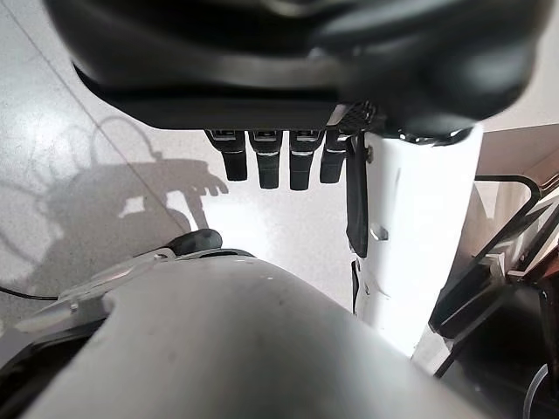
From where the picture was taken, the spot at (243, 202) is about 0.601 m away.
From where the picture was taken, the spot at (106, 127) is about 0.535 m away.
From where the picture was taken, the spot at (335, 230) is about 0.659 m away.
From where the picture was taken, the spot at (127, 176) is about 0.543 m away.
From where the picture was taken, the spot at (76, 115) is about 0.522 m away.
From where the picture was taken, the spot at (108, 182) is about 0.535 m away.
